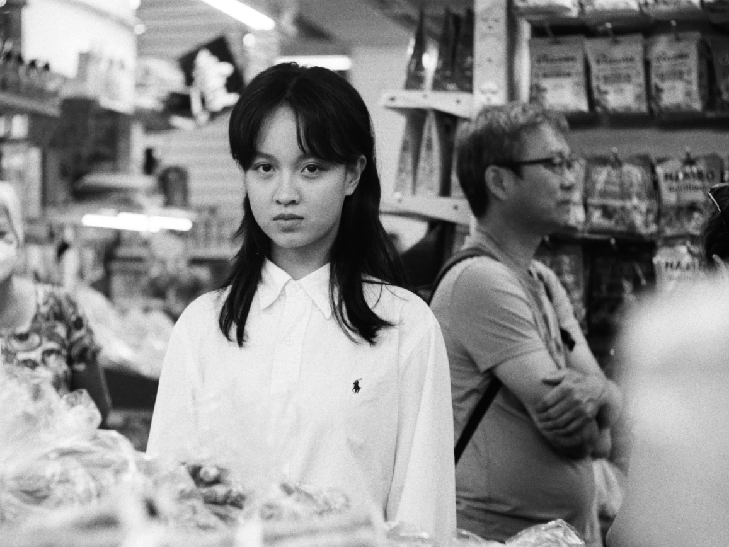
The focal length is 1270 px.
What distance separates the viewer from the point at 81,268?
8.21m

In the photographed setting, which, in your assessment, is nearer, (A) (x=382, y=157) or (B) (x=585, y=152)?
(B) (x=585, y=152)

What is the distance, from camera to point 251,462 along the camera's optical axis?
174 cm

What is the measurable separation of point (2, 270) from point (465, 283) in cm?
130

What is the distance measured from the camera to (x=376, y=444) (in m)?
2.12

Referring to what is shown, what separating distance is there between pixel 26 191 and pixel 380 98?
4.01 m

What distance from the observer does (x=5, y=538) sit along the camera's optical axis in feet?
3.15

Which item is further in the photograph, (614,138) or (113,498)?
(614,138)

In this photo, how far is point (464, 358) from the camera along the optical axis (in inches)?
118

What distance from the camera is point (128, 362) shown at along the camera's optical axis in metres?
6.45

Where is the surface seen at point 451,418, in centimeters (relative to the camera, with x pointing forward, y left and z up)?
(219, -15, -25)

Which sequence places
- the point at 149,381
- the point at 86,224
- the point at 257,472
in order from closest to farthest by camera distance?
the point at 257,472 → the point at 149,381 → the point at 86,224

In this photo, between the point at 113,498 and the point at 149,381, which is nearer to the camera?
the point at 113,498

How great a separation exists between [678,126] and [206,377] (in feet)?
8.08

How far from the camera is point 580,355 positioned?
3.24m

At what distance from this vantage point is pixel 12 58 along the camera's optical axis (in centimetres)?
584

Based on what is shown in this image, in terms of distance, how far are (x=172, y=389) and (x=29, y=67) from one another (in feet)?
13.3

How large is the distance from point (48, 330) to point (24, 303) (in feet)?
0.35

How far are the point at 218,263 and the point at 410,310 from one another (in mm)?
7871

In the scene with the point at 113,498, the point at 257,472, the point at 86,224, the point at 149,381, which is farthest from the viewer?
the point at 86,224

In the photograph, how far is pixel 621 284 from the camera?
4.11 meters

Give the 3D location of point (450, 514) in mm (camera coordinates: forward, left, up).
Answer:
(2149, -146, -410)

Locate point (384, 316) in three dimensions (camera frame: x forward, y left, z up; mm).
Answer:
(2205, -35, -75)
